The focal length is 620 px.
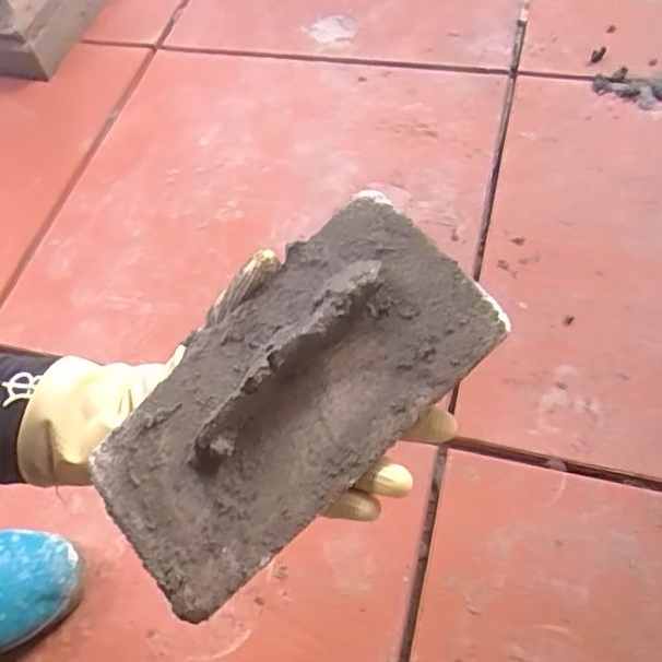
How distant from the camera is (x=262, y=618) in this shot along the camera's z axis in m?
0.489

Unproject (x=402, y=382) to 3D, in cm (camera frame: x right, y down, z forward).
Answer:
(3.3, 2.4, 28.4)

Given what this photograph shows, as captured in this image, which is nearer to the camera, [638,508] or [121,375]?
[121,375]

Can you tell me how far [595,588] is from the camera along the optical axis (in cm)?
46.8

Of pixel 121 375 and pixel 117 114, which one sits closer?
pixel 121 375

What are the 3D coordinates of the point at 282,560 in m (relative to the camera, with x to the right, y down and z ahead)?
(-0.040, 0.189, 0.507)

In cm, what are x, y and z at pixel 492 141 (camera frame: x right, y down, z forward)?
(18.6, -21.8, 71.2)

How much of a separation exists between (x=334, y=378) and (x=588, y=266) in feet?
1.348

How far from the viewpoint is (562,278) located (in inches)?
23.89

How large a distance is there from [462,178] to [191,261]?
1.030ft

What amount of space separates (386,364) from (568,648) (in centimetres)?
31.1

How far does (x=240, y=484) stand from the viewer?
0.966 ft

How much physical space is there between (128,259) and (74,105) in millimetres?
302

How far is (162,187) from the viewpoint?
2.465ft

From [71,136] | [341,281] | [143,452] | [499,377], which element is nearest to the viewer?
[341,281]

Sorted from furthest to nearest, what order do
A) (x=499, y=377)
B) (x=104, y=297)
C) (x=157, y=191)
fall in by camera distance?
(x=157, y=191) → (x=104, y=297) → (x=499, y=377)

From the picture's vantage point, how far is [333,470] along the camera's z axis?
0.936 ft

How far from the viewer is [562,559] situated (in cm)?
48.1

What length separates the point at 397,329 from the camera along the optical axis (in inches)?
11.33

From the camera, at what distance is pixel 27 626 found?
480mm

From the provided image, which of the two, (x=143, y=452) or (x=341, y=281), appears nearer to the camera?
(x=341, y=281)

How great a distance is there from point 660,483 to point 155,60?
80.2cm

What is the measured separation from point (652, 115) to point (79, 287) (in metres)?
0.682
